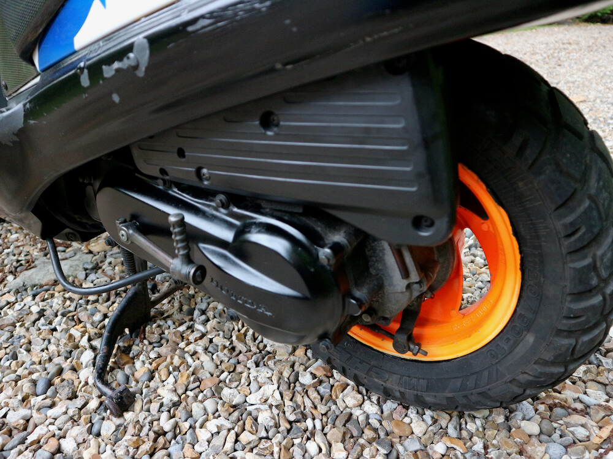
between the black metal bracket and the black engine cover near 330,151 which is further from camera
Answer in JSON. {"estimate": "black metal bracket"}
What size is the black engine cover near 330,151 along its longest edge, in cm? Answer in JSON. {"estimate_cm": 32.4}
The black metal bracket length, in cm? Answer in JSON. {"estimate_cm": 7.8}
What is the distance between the camera and the orange painted metal, in cm? Answer in JSON. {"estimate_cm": 94.6}
